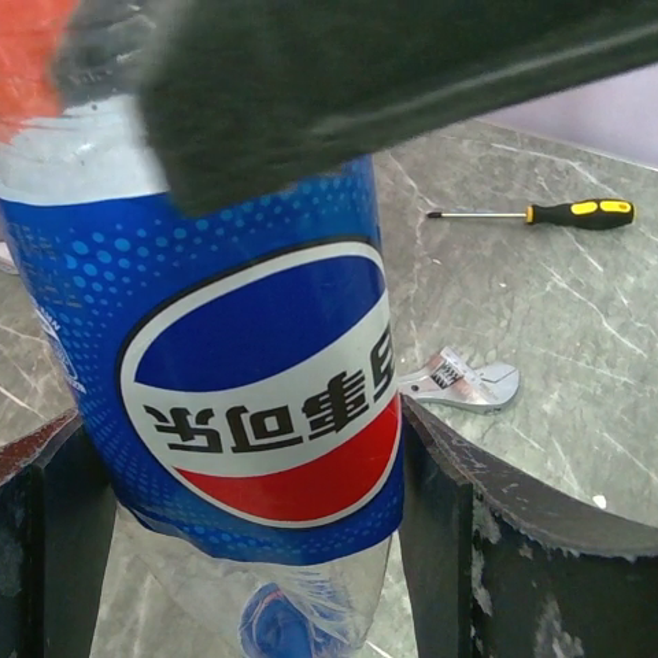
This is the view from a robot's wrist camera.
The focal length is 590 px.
Check the distance from my fingertips to the Pepsi bottle at (254, 362).
A. 0.07 m
B. 0.13 m
-> A. 0.07 m
